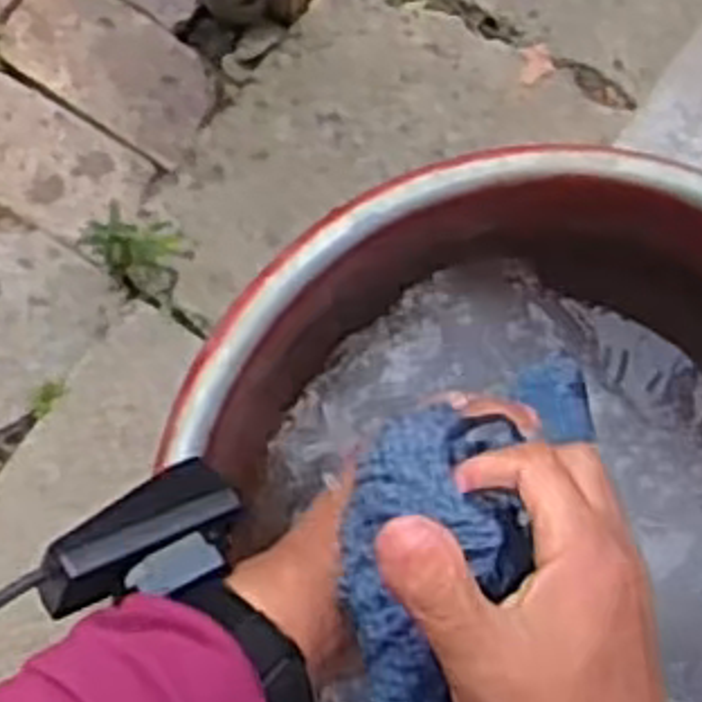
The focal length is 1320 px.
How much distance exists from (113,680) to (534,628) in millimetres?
130

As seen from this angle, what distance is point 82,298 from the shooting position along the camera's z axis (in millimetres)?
1293

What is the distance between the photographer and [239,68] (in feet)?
4.364

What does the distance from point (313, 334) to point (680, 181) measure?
0.618 feet

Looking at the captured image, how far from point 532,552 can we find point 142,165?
3.127 ft

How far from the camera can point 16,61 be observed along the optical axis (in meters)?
1.297

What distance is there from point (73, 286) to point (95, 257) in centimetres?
3.7

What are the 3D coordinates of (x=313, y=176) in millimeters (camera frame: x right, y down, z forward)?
(-37, -176, 1338)

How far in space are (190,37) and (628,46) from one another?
17.66 inches

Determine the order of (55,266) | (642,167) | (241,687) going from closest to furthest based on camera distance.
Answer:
1. (241,687)
2. (642,167)
3. (55,266)

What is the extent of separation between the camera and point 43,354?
1291 millimetres

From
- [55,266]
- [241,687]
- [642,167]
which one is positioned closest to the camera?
[241,687]

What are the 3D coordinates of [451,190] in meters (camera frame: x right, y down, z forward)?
(0.045, -0.072, 0.586)

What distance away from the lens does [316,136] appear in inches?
52.43

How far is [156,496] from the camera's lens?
1.520ft

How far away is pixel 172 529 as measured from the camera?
0.456 meters

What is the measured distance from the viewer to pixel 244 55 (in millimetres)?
1329

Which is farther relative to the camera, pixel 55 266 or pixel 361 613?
pixel 55 266

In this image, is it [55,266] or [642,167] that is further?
[55,266]

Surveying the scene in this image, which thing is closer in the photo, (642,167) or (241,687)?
(241,687)

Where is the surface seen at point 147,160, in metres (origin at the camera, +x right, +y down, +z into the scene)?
(-0.199, -0.187, 1.311)

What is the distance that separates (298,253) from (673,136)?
0.249m

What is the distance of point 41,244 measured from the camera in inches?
50.77
